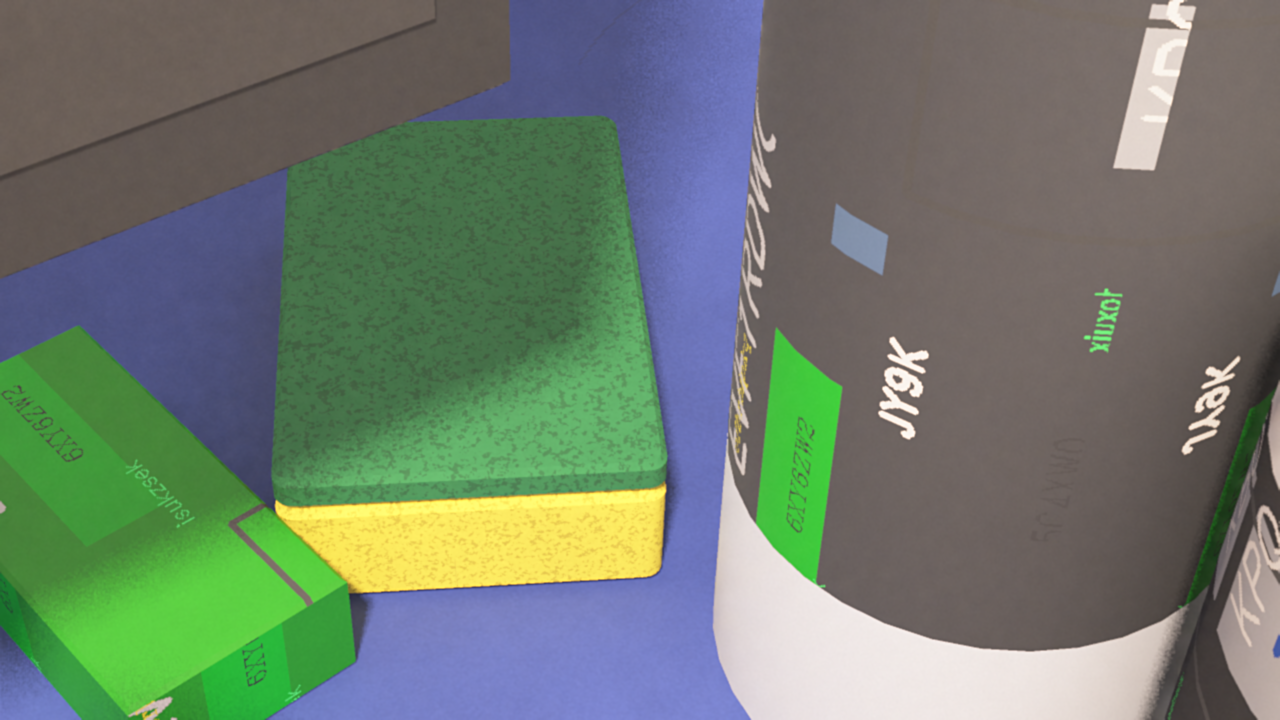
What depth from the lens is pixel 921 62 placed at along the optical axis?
21.1 cm

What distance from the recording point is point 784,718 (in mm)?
295

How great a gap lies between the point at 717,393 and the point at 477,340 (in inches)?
2.10

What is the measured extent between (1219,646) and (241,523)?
0.487 feet

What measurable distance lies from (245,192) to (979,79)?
0.729 feet

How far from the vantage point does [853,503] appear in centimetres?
25.7

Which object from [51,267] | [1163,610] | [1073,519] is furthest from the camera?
[51,267]

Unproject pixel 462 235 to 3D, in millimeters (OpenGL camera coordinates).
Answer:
(-31, 22, -346)

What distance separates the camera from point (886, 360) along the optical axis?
239mm

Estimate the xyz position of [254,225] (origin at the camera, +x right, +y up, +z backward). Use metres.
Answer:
(-0.076, 0.027, -0.390)

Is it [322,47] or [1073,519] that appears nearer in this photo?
[322,47]

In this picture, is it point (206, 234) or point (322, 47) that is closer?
point (322, 47)

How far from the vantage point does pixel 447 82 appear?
0.199 meters

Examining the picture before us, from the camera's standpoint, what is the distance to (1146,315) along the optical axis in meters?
0.225

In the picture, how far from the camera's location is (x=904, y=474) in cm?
24.9

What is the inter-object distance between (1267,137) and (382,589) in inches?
6.48

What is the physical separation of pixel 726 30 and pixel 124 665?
0.223 m

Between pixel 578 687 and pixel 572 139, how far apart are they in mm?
110

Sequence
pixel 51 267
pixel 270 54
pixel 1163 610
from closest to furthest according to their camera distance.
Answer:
1. pixel 270 54
2. pixel 1163 610
3. pixel 51 267

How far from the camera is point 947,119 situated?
21.3 centimetres

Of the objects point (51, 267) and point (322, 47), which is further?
point (51, 267)

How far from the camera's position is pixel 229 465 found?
13.45 inches

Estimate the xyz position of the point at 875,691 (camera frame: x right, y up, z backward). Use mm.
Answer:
(33, -47, -277)
